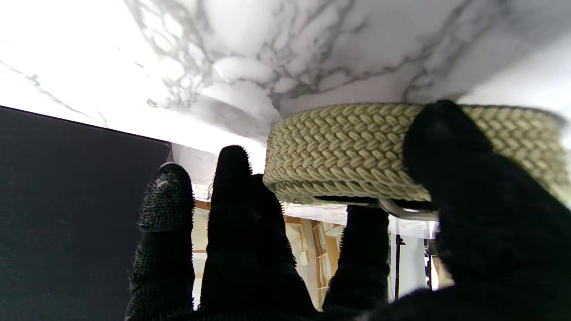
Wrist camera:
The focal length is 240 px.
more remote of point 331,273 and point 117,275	Point 331,273
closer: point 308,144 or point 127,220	Point 308,144
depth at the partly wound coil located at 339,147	90 mm
